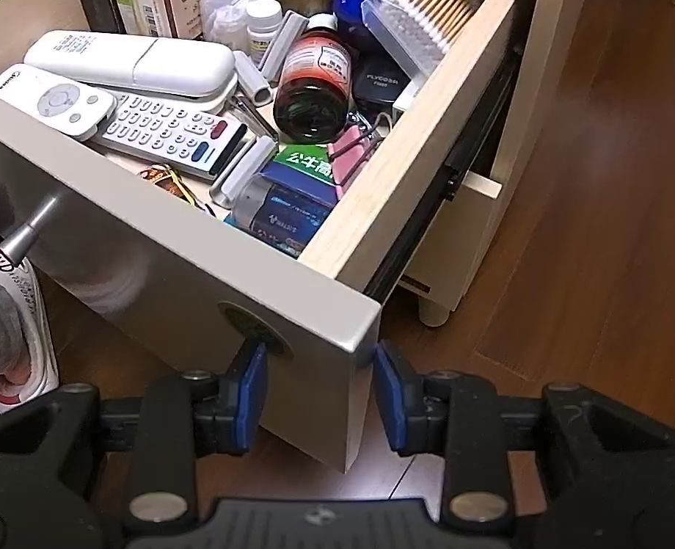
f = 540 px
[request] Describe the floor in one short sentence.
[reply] The floor is dark reddish-brown with a wood-plank look.
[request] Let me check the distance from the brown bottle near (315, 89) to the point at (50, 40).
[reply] Taking depth into account, the brown bottle near (315, 89) and the point at (50, 40) are 22.2 cm apart.
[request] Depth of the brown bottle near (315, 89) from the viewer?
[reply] The distance from the camera to the brown bottle near (315, 89) is 30.0 cm.
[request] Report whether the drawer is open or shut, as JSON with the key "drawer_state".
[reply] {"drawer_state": "open"}
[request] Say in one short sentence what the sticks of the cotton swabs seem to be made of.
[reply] The sticks of the cotton swabs seem to be made of wood.
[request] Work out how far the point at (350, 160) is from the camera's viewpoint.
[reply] The point at (350, 160) lies at roughly 31.0 cm from the camera.
